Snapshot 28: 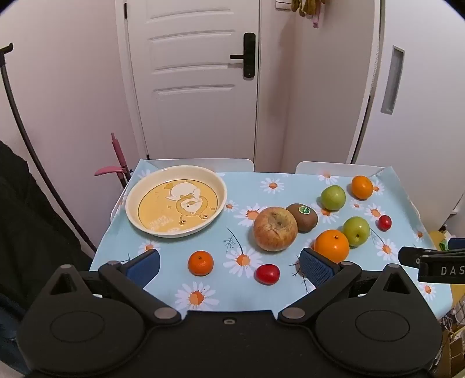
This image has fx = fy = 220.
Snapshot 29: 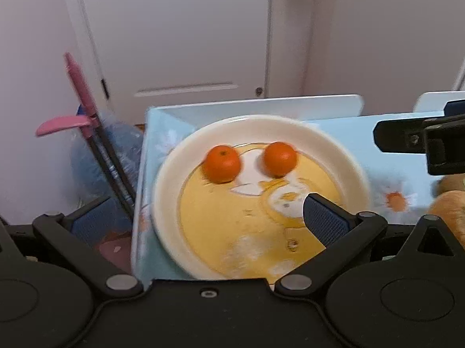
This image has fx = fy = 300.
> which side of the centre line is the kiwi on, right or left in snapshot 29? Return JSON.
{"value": "right"}
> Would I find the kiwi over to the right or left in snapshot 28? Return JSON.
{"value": "right"}
